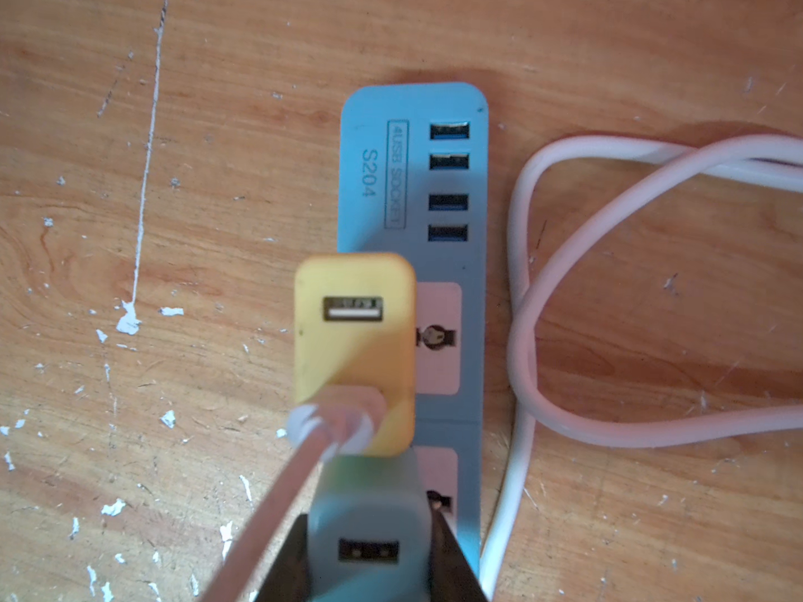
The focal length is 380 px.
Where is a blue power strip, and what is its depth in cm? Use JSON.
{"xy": [416, 102], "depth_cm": 12.6}
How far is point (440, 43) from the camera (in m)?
0.157
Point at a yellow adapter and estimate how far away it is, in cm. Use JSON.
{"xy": [354, 354], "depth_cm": 8.7}
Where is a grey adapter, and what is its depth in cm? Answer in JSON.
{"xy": [367, 597], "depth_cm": 7.9}
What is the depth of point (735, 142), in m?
0.133
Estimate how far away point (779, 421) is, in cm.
13.3
